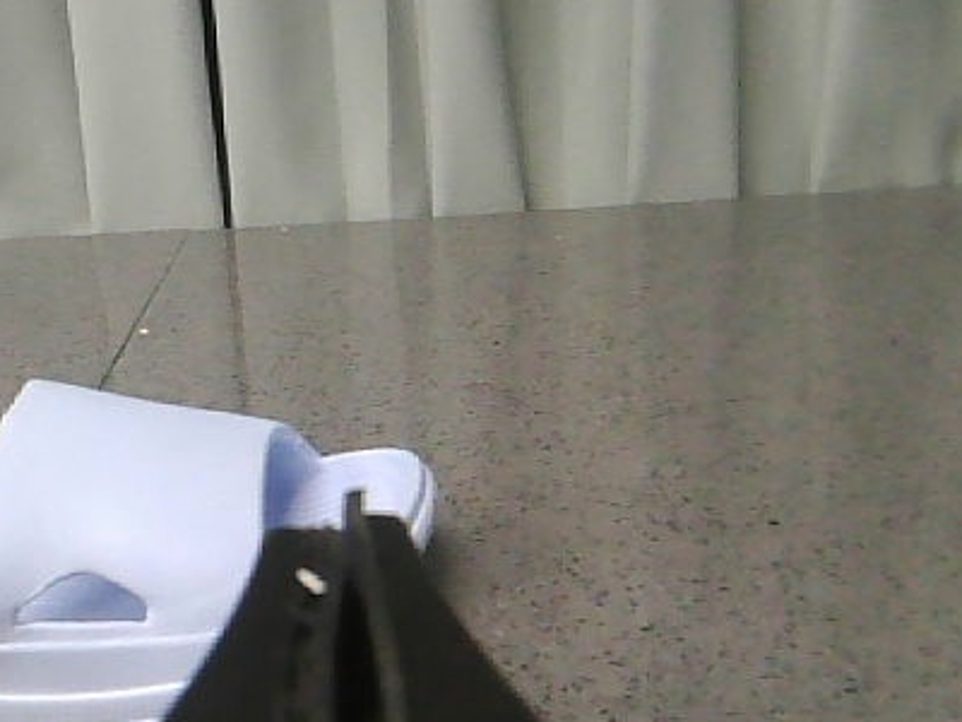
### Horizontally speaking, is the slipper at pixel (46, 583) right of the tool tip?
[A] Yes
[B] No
B

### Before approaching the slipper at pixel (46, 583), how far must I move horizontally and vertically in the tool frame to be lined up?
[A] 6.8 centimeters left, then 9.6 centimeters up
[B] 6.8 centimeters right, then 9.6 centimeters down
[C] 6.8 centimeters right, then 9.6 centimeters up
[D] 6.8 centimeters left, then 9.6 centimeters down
D

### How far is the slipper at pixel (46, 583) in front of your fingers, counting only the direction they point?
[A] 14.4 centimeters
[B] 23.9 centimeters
A

